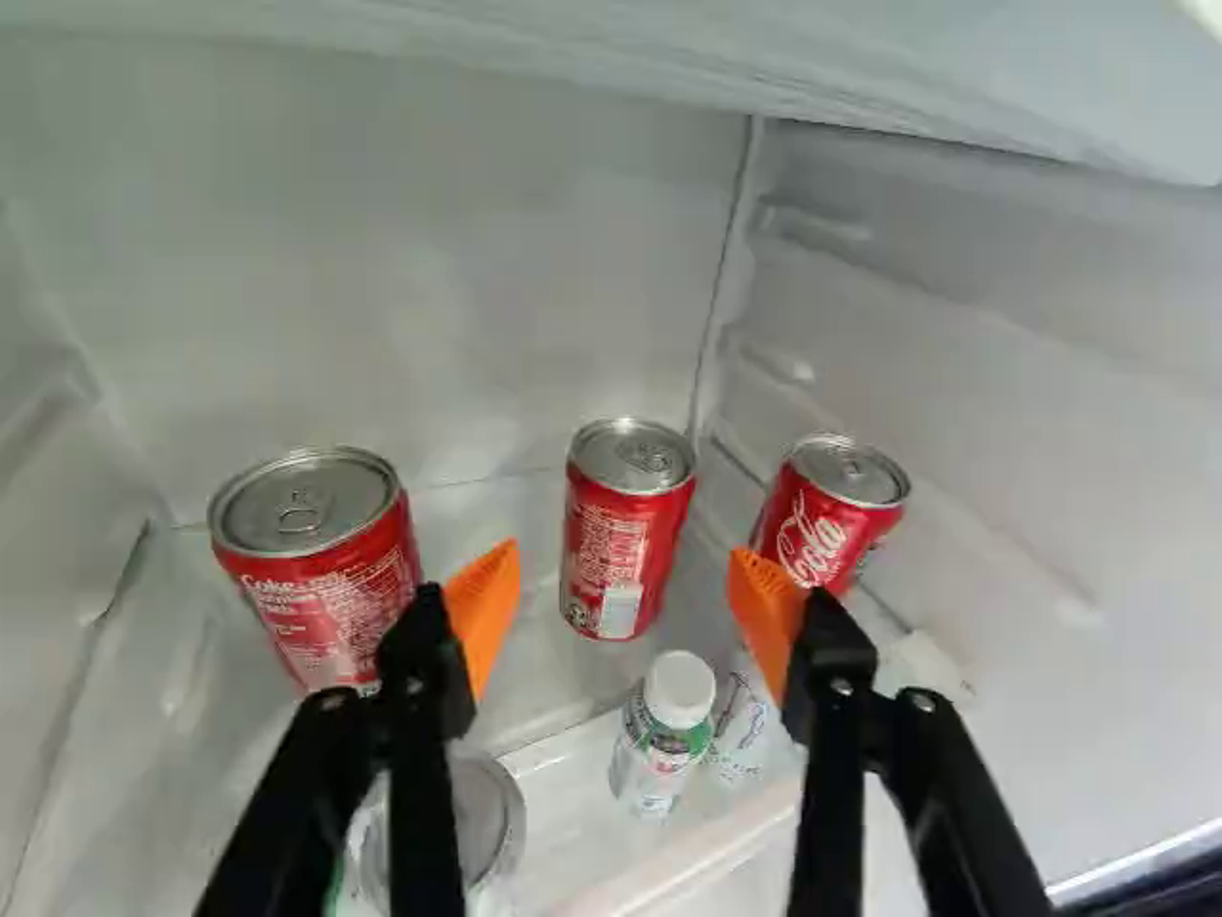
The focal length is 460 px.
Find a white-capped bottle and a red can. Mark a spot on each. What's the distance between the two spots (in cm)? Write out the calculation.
White-capped bottle: at (661, 740), depth ≈ 25.8 cm
Red can: at (627, 535), depth ≈ 18.9 cm
Gap across the image ≈ 12.6 cm
Depth gap = 25.8 - 18.9 = 6.9 cm
Distance = √(gap across the image² + depth gap²) = √(12.6² + 6.9²) = 14.4 cm
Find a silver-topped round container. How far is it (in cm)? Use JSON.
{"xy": [476, 824], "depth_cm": 18.2}
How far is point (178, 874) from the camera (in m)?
0.21
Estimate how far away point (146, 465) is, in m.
0.25
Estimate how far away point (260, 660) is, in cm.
32.4
